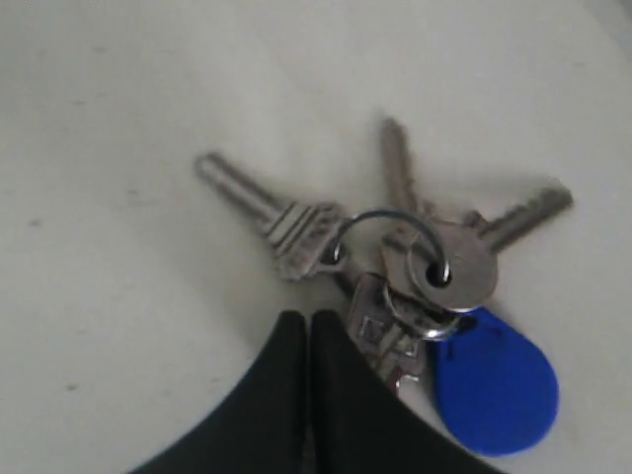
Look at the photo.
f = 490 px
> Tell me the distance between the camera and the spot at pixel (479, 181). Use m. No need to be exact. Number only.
0.14
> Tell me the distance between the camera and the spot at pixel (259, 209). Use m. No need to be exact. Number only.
0.14
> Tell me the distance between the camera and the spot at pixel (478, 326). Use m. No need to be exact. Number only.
0.12
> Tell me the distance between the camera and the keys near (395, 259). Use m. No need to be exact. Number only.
0.13
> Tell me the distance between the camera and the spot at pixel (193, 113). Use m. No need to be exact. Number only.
0.14
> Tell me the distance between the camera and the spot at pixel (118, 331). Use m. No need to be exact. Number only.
0.13
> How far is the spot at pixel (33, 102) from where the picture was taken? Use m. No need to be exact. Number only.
0.14
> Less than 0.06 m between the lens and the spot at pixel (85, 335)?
Nope.
